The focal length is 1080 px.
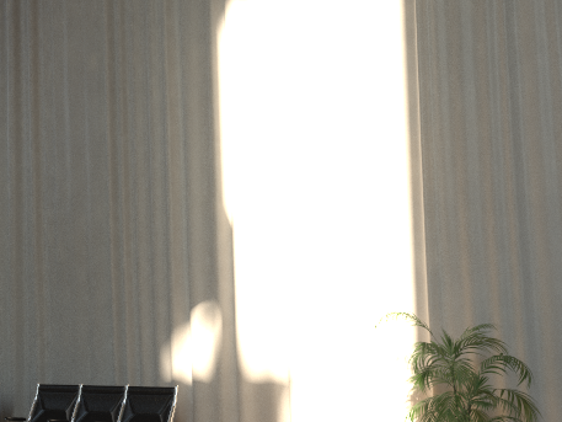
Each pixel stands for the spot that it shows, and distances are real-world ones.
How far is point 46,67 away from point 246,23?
2.68 meters

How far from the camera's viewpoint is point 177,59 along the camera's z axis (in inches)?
422

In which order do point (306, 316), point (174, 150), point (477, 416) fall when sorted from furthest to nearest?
point (174, 150) → point (306, 316) → point (477, 416)

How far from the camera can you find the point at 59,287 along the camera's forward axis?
11.4 metres

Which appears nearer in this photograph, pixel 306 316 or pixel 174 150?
pixel 306 316

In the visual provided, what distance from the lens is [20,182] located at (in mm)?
11873

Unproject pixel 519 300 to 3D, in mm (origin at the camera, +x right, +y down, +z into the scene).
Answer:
(1826, 701, 8552)

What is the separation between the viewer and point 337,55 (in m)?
9.69

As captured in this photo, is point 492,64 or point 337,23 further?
point 337,23

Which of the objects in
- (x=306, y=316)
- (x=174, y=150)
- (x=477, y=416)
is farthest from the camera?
(x=174, y=150)

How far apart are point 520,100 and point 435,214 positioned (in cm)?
111

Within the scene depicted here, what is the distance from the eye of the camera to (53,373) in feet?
37.5

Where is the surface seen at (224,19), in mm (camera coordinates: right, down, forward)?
(-548, -1819, 10430)

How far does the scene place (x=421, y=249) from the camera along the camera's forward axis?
29.8 ft

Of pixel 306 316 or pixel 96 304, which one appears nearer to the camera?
pixel 306 316

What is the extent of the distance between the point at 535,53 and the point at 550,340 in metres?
2.19

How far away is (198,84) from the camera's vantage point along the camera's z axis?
1049 centimetres

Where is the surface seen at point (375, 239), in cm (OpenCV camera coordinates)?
(79, 25, 930)

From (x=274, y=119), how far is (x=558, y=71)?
2614 millimetres

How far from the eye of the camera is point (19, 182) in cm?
1186

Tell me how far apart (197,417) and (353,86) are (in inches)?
135

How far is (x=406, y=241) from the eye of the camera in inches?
361

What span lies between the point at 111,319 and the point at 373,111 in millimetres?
3583
